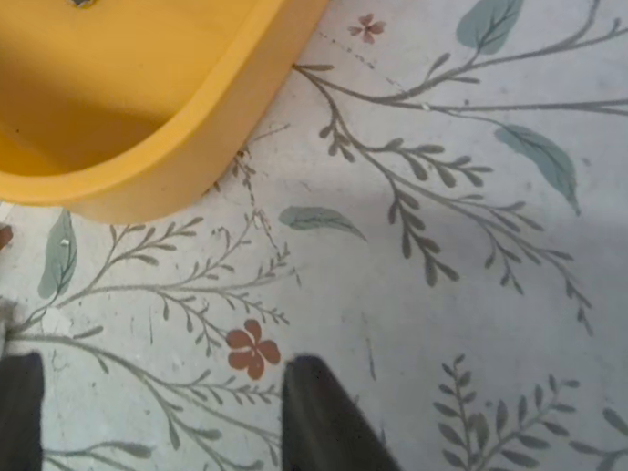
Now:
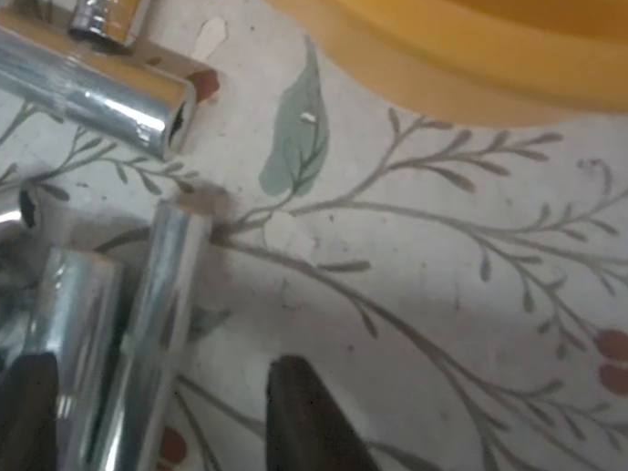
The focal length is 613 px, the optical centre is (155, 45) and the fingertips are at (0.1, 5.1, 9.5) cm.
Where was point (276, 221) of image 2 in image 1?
[48, 315]
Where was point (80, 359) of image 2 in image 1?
out of view
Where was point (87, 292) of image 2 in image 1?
out of view
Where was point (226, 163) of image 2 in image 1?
[18, 285]
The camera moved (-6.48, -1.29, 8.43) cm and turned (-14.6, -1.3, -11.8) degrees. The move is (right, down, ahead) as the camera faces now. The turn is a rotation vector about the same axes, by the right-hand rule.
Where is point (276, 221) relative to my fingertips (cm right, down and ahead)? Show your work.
Match in image 1: (48, 315)
Lens distortion: small
With the camera's turn undone = (48, 315) rotated by (14.6, 1.3, 11.8) degrees = (35, 121)
Parallax in x = 35 - 276 = -241 px
Pixels from centre = 35 - 155 = -120 px
Depth = (focal length · move right - pixels from centre · move ahead) / parallax = (613 · (-6.48) - (-120) · 8.43) / (-241) = (-3972.24 - (-1011.6)) / (-241) = -2960.64 / (-241) = 12.3 cm
Right of the camera ≈ 2.4 cm
Down from the camera ≈ 3.3 cm
From the fingertips = (right, down, depth) - fingertips = (2.4, 3.3, 12.3) - (0.1, 5.1, 9.5) = (2.3, -1.8, 2.8) cm
Is that point where the fingertips would close? no
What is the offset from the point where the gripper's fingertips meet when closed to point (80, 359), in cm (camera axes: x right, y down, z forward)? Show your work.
Match in image 1: out of view, so can't triangulate
Depth ≈ 11.7 cm
Right of the camera ≈ -1.4 cm
Down from the camera ≈ 5.6 cm
From the fingertips = (right, down, depth) - fingertips = (-1.4, 5.6, 11.7) - (0.1, 5.1, 9.5) = (-1.5, 0.5, 2.2) cm
Is that point where the fingertips would close? no
